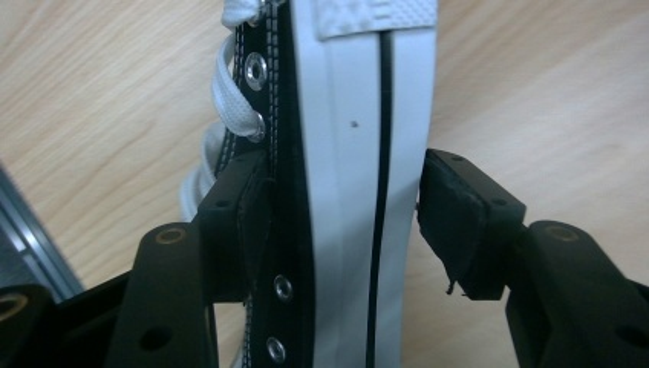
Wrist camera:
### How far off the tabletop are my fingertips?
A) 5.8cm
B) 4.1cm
A

